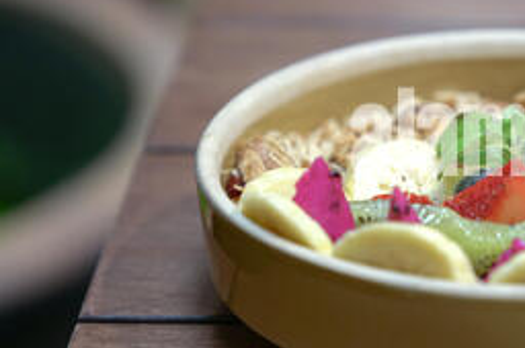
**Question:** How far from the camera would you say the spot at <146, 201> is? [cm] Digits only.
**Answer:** 69.0

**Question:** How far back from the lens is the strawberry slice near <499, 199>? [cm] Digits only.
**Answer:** 59.5

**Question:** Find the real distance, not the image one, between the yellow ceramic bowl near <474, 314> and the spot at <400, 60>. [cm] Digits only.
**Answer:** 16.8

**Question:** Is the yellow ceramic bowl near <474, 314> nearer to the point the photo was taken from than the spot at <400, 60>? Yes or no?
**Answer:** yes

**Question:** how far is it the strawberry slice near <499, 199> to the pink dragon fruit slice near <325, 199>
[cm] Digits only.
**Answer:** 4.9

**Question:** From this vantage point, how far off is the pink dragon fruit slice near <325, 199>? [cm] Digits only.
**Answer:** 58.4

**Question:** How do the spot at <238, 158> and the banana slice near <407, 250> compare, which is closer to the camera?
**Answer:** banana slice near <407, 250>

